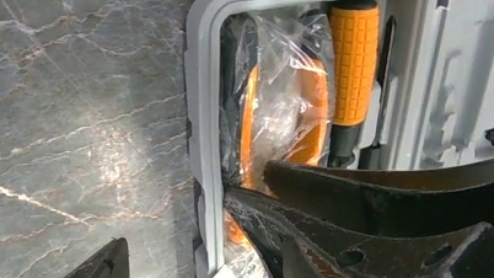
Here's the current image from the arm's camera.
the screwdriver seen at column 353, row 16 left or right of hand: Right.
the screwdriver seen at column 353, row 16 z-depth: 20.1 cm.
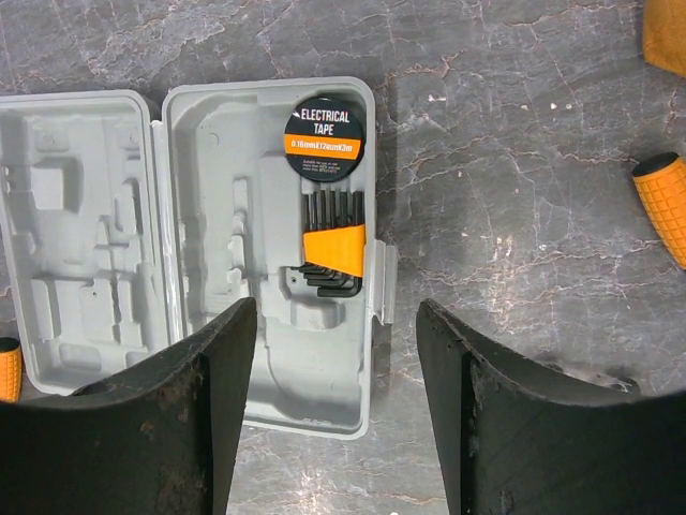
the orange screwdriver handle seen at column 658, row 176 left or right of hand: Right.
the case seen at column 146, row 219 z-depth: 26.2 cm.
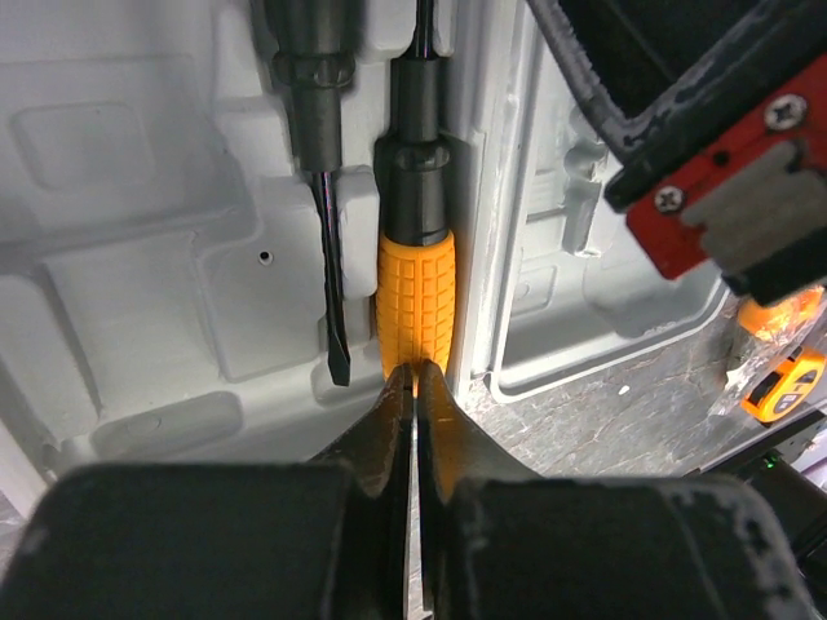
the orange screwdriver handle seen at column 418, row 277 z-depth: 12.9 cm.
